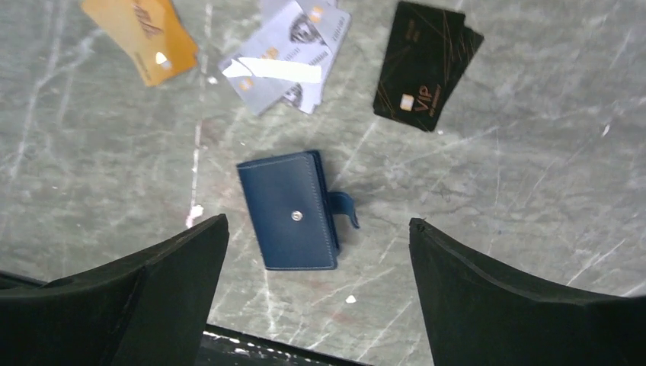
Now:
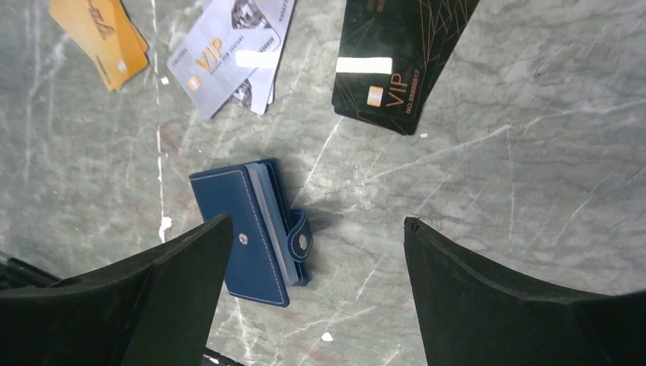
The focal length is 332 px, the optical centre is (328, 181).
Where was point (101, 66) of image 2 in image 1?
[141, 63]
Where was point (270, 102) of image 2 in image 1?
[318, 104]
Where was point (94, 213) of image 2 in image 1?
[105, 207]
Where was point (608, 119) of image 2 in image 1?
[556, 123]
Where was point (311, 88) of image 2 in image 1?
[354, 93]
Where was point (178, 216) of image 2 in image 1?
[211, 205]
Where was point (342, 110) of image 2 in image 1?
[380, 112]
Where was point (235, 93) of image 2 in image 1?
[286, 95]
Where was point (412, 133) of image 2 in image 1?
[432, 130]
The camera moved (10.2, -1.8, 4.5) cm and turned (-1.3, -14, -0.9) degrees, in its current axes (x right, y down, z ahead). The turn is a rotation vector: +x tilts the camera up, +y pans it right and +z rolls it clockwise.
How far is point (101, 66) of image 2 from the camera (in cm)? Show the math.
Same point in image 1: (141, 63)
Lens distortion: small
Corrected for the turn = (141, 63) rotated by (1.3, 14, 0.9) degrees = (237, 64)
Shift in x = 237 − 101 = 136 px
Pixels from centre = 237 − 328 = -91 px
Depth = (focal length × move right − pixels from centre × move ahead) ÷ shift = (332 × 10.2 − (-91) × 4.5) ÷ 136 = (3386.4 − (-409.5)) ÷ 136 = 3795.9 ÷ 136 = 27.9 cm
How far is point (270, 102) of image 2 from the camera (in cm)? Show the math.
Same point in image 1: (318, 104)
Lens distortion: small
Corrected for the turn = (318, 104) rotated by (1.3, 14, 0.9) degrees = (402, 95)
Shift in x = 402 − 270 = 132 px
Pixels from centre = 402 − 328 = 74 px
Depth = (focal length × move right − pixels from centre × move ahead) ÷ shift = (332 × 10.2 − 74 × 4.5) ÷ 132 = (3386.4 − 333) ÷ 132 = 3053.4 ÷ 132 = 23.1 cm
